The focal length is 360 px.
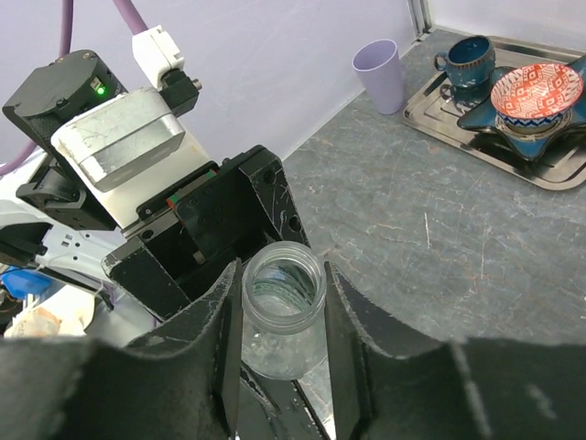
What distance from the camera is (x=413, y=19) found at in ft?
2.86

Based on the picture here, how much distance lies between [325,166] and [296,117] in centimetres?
18.4

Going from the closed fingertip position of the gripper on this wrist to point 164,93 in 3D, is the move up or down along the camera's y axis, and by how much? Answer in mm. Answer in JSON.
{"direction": "up", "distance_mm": 78}

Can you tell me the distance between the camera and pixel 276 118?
33.32 inches

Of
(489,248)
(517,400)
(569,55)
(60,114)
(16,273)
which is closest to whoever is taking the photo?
(517,400)

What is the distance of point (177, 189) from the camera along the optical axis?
198 millimetres

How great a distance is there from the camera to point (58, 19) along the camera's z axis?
557 mm

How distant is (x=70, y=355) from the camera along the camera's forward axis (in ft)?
0.11

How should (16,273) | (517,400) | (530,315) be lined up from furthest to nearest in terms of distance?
1. (16,273)
2. (530,315)
3. (517,400)

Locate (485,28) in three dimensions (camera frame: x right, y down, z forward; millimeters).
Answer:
(412, -406, 751)

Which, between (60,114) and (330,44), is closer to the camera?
(60,114)

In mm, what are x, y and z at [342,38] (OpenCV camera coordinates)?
(118, -415, 814)

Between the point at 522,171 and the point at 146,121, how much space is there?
22.88 inches

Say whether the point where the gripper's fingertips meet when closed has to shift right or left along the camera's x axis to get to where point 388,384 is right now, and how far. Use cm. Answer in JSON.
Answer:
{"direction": "right", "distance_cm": 1.6}

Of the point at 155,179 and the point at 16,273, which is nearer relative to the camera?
the point at 155,179

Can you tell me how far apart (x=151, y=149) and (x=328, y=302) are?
9.9cm

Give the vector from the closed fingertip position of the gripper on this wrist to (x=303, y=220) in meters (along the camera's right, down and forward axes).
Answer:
(0.026, -0.021, 0.565)

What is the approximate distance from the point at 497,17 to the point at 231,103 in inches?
22.35

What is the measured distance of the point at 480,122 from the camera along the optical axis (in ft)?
1.97

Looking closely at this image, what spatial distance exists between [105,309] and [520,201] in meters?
0.88

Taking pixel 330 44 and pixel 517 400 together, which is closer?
pixel 517 400

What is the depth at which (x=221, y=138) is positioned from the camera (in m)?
0.81

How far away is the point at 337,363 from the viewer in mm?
106

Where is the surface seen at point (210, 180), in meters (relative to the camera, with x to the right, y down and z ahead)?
(-0.044, -0.022, 0.194)

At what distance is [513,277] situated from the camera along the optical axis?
48.7 centimetres

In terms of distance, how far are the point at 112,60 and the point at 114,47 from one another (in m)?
0.02

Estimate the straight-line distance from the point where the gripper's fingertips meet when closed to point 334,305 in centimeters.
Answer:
4.2
